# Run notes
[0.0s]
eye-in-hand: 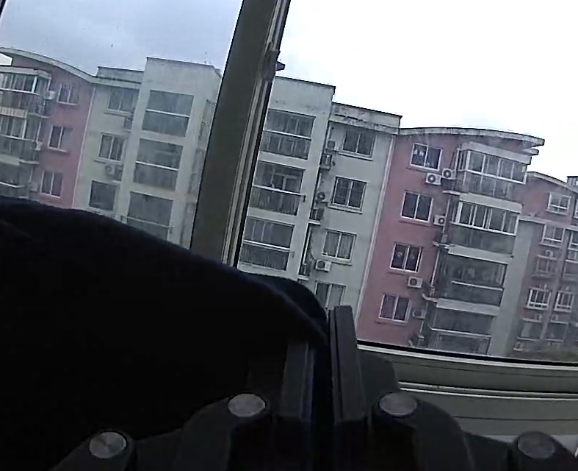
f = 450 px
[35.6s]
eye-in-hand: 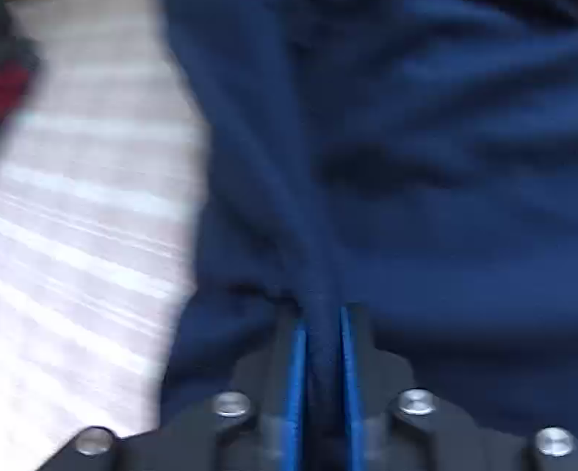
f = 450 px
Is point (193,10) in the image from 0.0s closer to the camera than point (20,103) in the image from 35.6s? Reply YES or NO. NO.
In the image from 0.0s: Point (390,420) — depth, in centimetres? 7.8 cm.
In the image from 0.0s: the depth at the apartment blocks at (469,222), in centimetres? 76.7 cm.
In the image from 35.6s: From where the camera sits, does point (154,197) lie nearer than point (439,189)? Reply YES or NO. NO.
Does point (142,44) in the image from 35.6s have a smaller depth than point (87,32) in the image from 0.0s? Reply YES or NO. YES.
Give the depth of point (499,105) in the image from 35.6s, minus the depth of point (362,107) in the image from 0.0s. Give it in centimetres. -56.8 cm.
